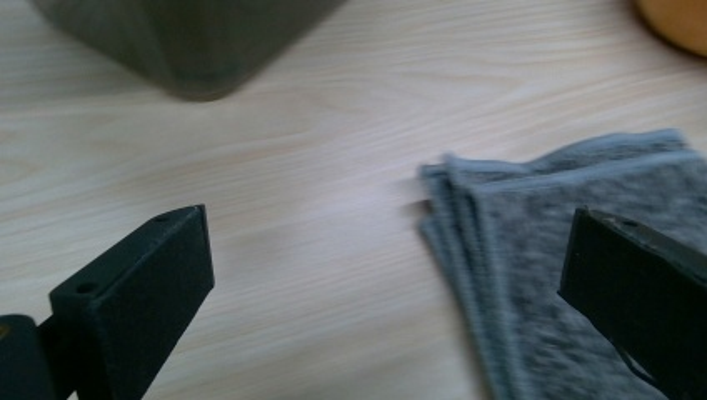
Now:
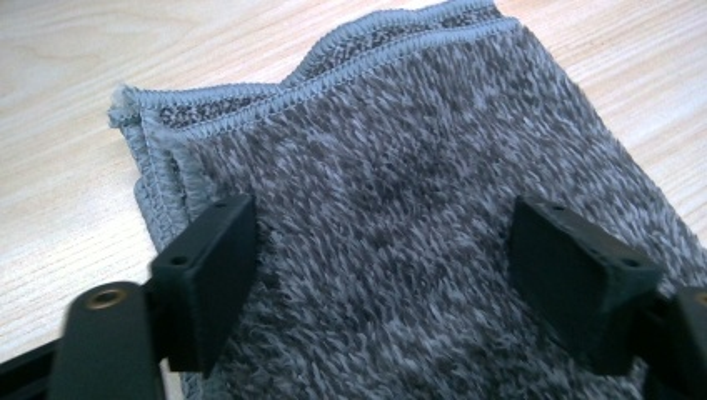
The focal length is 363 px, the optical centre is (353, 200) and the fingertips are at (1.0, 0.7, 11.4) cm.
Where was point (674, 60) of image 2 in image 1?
out of view
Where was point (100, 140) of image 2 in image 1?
[382, 178]
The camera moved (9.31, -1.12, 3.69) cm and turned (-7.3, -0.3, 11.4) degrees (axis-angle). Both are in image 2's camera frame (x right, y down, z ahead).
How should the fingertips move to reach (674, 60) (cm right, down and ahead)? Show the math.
Match in image 1: out of view, so can't triangulate
Depth by eye ≈ 14.6 cm
Right of the camera = (x - centre x) × depth / focal length = (674 - 353) × 14.6 / 363 = 12.9 cm
Down from the camera = (y - centre y) × depth / focal length = (60 - 200) × 14.6 / 363 = -5.6 cm
From the fingertips = (right, down, depth) - fingertips = (12.9, -5.6, 14.6) - (1.0, 0.7, 11.4) = (11.9, -6.3, 3.2) cm
Between the fingers? no
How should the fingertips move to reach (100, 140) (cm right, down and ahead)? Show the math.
Match in image 1: (382, 178)
Lens distortion: small
Corrected for the turn = (382, 178) rotated by (7.3, 0.3, -11.4) degrees = (375, 126)
Parallax in x = 375 - 100 = 275 px
Pixels from centre = 375 - 353 = 22 px
Depth = (focal length × move right - pixels from centre × move ahead) / parallax = (363 × 9.31 - 22 × 3.69) / 275 = (3379.53 - 81.18) / 275 = 3298.35 / 275 = 12.0 cm
Right of the camera = (x - centre x) × depth / focal length = (100 - 353) × 12.0 / 363 = -8.4 cm
Down from the camera = (y - centre y) × depth / focal length = (140 - 200) × 12.0 / 363 = -2.0 cm
From the fingertips = (right, down, depth) - fingertips = (-8.4, -2.0, 12.0) - (1.0, 0.7, 11.4) = (-9.4, -2.7, 0.6) cm
Between the fingers? no
